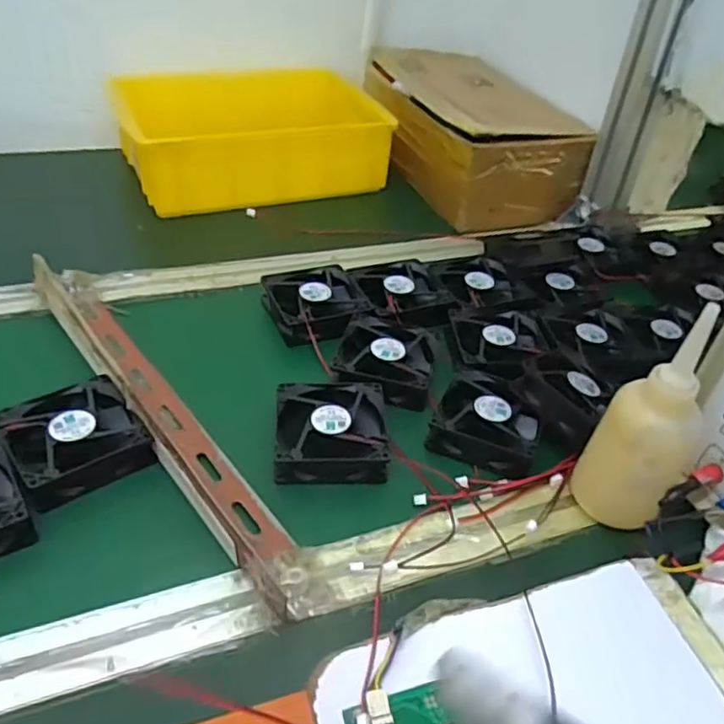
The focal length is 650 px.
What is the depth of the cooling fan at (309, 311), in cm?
58.8
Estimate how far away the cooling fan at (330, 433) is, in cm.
47.1
